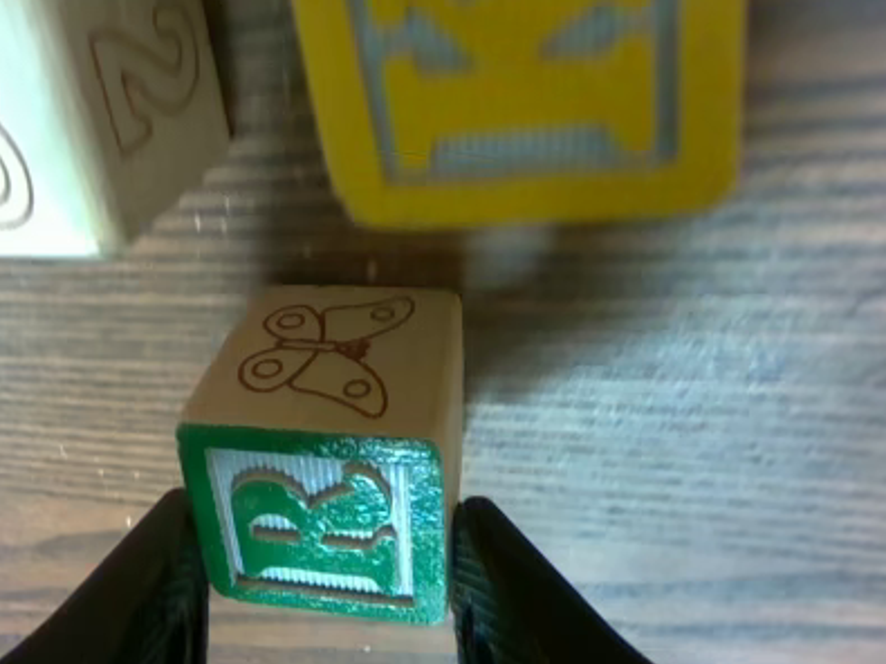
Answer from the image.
Question: How far apart sideways are the gripper tips and the white cube near (7, 45), and in what direction? A rough figure will do.
Answer: Left 0.03m

Question: to point at the green-faced cube near (321, 425) how must the gripper move in left right and up down
A rough figure will do.
Answer: Left 0.00m / up 0.02m

Question: The white cube near (7, 45) is how far from the camera? A rough figure will do.
Answer: 0.06m

Question: In the end effector's frame, where vertically is the white cube near (7, 45) compared with the gripper's line of pointing? A rough figure will do.
Answer: Up 0.06m

